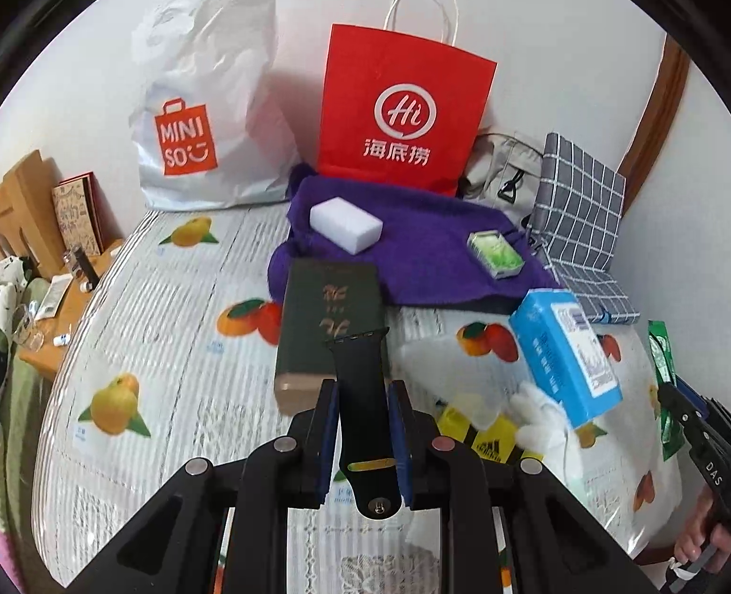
I need to know which of the spot at pixel (354,103) and the spot at pixel (312,357) is farther from the camera. Answer: That's the spot at pixel (354,103).
how much further back is the spot at pixel (390,335) compared to the spot at pixel (213,536) Answer: Around 24.3 centimetres deeper.
What's the 3D distance the spot at pixel (213,536) to the spot at pixel (226,210)? Answer: Around 41.1 centimetres, point to point.
The spot at pixel (514,132) from the spot at pixel (390,335), distance? Answer: About 38.1 centimetres.
Find the depth of the spot at pixel (226,210). Answer: 37.4 centimetres or so.
